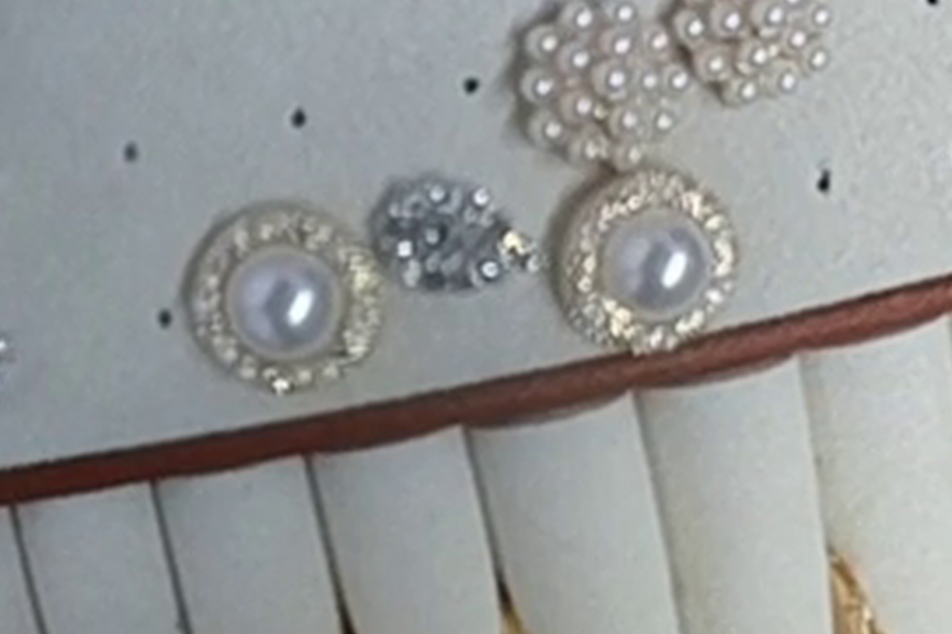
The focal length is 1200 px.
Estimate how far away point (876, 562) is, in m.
0.102
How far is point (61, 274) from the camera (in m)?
0.099
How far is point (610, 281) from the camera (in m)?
0.098
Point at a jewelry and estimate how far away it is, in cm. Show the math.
Location: (288, 306)
Opposite edges: (217, 231), (353, 367)
Size in pixels = √((353 − 217)² + (367 − 231)²) = 192 px
Actual size ≈ 1.6 cm
Distance from the camera = focal length × actual size ÷ size in pixels = 1200 × 1.6 ÷ 192 = 10.0 cm
